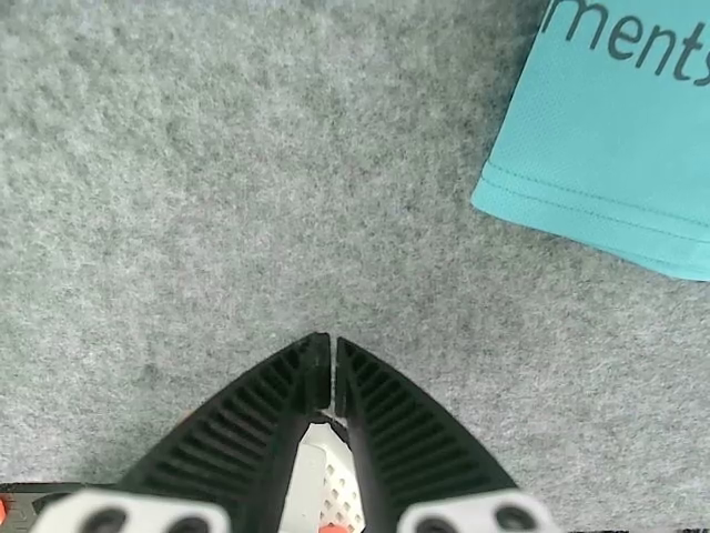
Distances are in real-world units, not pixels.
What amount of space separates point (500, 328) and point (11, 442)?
267mm

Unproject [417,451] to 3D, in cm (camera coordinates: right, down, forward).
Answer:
(1.0, 3.4, 9.2)

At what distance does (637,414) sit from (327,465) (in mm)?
156

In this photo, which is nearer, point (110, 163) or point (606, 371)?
point (110, 163)

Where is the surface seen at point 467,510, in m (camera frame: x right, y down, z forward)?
(0.015, 0.036, 0.075)

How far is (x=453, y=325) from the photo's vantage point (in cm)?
23.1

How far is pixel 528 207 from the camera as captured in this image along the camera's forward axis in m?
0.188

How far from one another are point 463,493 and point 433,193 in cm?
14.0

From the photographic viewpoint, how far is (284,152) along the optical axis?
200 mm

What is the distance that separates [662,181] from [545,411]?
0.125m

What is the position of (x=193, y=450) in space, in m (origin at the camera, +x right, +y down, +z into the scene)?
(-0.030, 0.032, 0.088)

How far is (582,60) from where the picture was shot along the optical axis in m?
0.167

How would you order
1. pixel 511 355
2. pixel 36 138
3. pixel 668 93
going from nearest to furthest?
pixel 668 93
pixel 36 138
pixel 511 355

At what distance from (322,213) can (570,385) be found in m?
0.146

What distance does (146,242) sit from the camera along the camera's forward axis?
218mm

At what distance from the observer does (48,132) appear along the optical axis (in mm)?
200

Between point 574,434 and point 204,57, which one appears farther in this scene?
point 574,434

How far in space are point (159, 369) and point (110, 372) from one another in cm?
2.5

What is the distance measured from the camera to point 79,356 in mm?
246

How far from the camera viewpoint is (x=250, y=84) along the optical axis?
7.46 inches

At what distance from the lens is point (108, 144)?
0.201m

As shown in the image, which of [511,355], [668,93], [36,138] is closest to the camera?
[668,93]

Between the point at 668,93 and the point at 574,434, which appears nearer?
the point at 668,93
